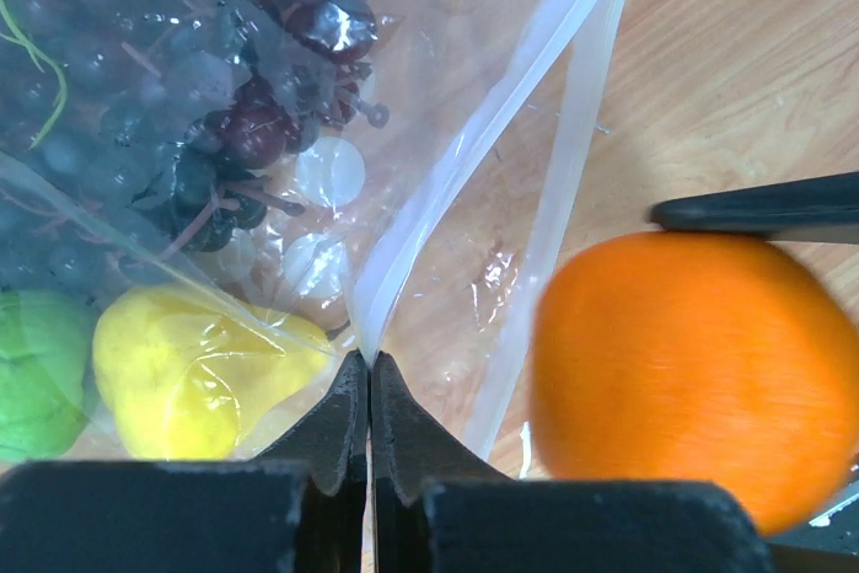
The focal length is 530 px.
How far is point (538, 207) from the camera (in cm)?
23.4
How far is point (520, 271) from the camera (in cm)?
24.2
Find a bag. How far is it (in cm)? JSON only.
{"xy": [157, 175], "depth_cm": 16.7}
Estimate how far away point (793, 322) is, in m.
0.10
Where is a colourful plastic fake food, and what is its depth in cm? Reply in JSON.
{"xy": [202, 357], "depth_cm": 18.3}
